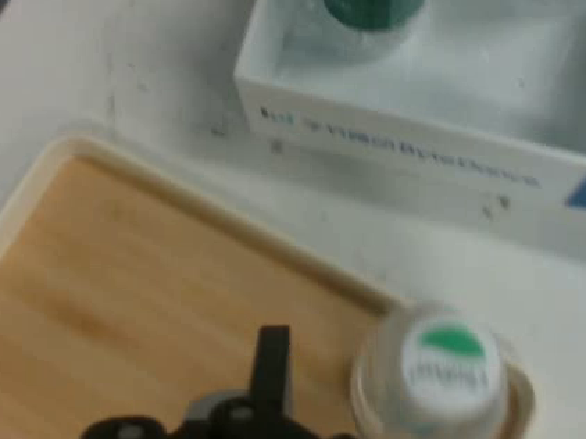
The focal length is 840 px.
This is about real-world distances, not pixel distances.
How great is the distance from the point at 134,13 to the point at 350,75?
0.135m

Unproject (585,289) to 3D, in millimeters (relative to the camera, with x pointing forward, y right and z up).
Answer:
(442, 155, -37)

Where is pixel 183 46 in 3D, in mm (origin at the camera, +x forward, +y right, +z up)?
(496, -64, 102)

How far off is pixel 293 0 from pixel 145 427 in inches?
15.22

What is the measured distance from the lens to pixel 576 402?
428 millimetres

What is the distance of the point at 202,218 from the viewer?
1.527 ft

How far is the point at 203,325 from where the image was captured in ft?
1.479

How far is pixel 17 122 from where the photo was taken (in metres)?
0.493

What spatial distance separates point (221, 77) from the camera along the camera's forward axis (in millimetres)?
489

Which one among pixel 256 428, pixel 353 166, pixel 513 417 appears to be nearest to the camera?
pixel 256 428

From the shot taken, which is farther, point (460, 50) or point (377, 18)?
point (460, 50)

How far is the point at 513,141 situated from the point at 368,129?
7.2 cm

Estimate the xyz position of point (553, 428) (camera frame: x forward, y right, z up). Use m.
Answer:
(0.426, 0.132, -0.106)

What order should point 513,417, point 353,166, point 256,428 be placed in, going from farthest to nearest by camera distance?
point 353,166
point 513,417
point 256,428

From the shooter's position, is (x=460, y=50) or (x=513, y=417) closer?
(x=513, y=417)

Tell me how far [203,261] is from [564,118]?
216 mm

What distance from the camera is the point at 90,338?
1.492 feet

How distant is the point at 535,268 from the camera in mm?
447

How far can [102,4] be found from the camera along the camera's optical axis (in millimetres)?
506

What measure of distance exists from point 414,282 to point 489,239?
1.87 inches

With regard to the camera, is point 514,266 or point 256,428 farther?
point 514,266

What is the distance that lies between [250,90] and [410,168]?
100 mm

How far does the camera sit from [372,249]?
45.7 centimetres
